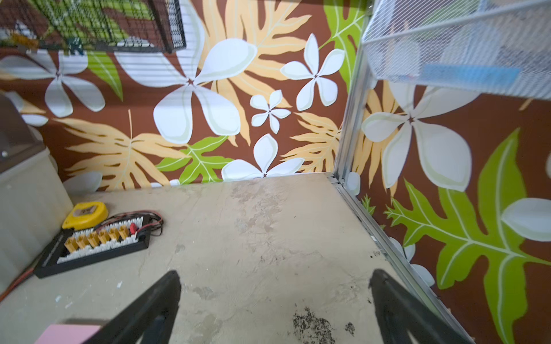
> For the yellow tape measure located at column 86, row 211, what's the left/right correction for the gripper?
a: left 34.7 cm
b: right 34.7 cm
a
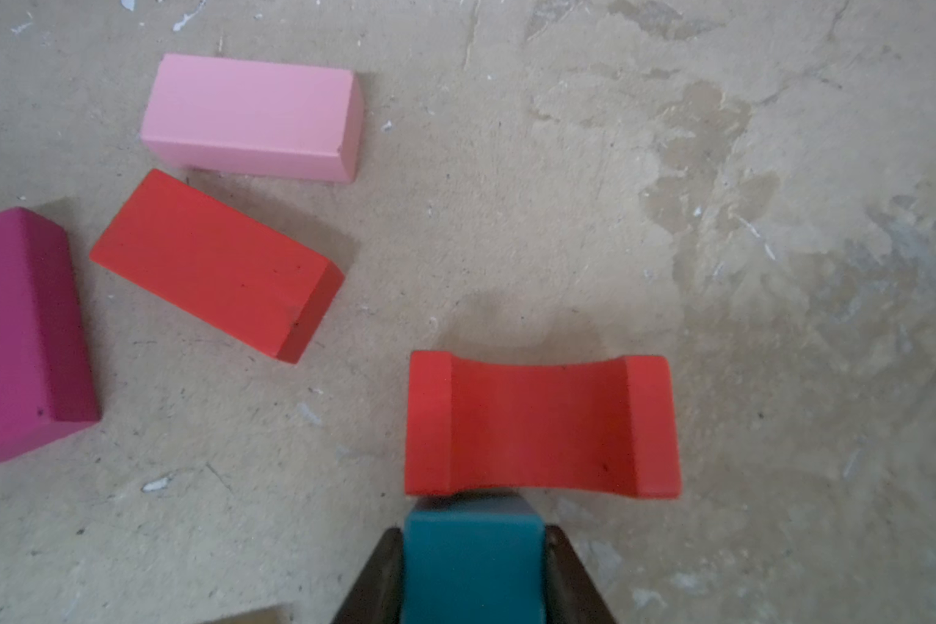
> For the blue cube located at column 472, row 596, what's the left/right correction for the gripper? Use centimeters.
Right 0.2 cm
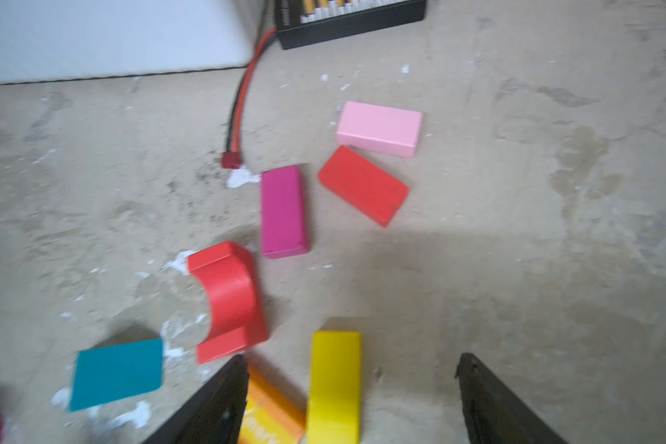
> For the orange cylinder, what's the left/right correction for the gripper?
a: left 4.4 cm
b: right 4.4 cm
a
